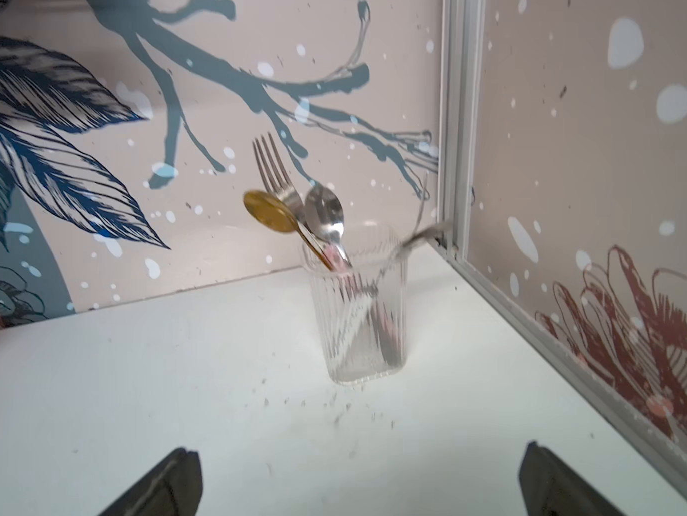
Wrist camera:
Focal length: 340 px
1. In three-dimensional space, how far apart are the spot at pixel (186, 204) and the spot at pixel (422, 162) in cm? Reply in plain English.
Measured in 3D, the distance from the spot at pixel (186, 204) to the spot at pixel (422, 162) is 38 centimetres.
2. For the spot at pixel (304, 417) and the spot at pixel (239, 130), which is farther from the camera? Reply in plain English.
Measured from the camera, the farther of the spot at pixel (304, 417) and the spot at pixel (239, 130) is the spot at pixel (239, 130).
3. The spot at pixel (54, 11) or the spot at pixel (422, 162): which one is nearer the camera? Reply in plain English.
Looking at the spot at pixel (54, 11) and the spot at pixel (422, 162), what sits nearer the lens is the spot at pixel (54, 11).
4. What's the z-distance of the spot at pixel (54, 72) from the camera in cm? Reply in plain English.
The range from the camera to the spot at pixel (54, 72) is 42 centimetres.
